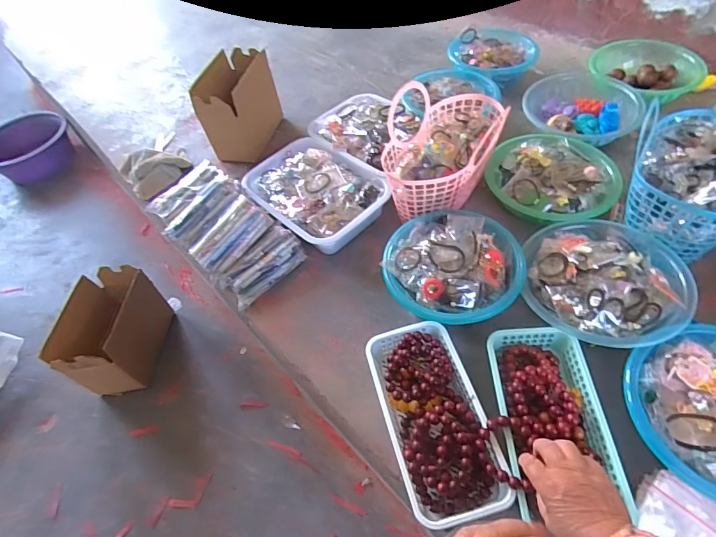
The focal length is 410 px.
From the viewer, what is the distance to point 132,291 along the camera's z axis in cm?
80.9

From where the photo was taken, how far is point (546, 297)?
2.115ft

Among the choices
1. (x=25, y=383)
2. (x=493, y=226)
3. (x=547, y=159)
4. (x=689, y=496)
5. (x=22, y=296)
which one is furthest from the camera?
(x=22, y=296)

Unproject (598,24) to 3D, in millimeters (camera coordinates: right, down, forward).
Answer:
(671, -682, 1148)

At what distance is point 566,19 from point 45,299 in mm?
1624

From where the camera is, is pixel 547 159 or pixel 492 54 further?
pixel 492 54

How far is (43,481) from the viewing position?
792 mm

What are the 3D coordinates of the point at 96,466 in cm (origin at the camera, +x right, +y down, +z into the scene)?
(-49.9, 38.0, 78.5)

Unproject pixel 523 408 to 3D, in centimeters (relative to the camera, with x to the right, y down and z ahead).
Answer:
(22.5, 18.9, 55.6)

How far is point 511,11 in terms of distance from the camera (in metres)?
1.310

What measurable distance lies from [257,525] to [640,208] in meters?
0.826

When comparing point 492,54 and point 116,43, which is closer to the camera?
point 492,54

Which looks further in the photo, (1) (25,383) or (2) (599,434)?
(1) (25,383)

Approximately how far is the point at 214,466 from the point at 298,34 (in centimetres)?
135.2

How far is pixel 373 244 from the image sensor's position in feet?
2.717

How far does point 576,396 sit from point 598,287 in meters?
0.161

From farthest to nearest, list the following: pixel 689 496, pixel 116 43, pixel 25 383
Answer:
pixel 116 43
pixel 25 383
pixel 689 496

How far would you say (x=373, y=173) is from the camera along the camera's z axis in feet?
2.757

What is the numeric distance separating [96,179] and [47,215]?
185 millimetres

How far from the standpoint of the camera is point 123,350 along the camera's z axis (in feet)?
2.593

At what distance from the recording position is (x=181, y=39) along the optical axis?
1.527 meters

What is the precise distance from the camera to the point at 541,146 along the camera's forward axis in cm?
82.7

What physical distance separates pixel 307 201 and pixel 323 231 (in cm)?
8.9
